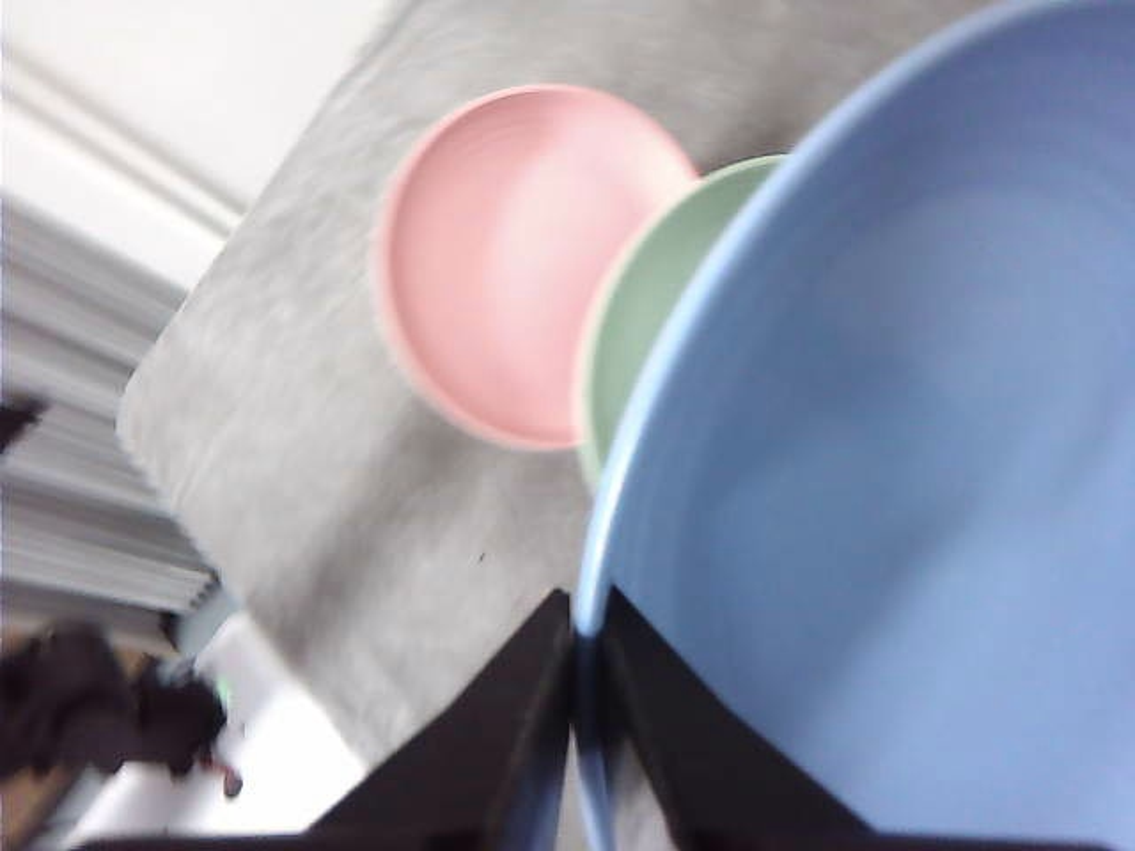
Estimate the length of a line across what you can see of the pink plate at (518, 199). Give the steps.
Actual span ≈ 18.8 cm
Opposite edges: (441, 408), (583, 89)
Span in pixels = √((583 - 441)² + (408 - 89)²) = 349 px
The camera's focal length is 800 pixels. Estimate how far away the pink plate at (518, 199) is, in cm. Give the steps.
Distance = focal length · actual span / span in pixels = 800 · 18.8 / 349 = 43.1 cm
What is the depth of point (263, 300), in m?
0.753
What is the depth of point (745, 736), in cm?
7.9
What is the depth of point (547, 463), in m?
0.527
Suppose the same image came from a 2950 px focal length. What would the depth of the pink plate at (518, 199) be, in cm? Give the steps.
Distance = focal length · actual span / span in pixels = 2950 · 18.8 / 349 = 158.9 cm
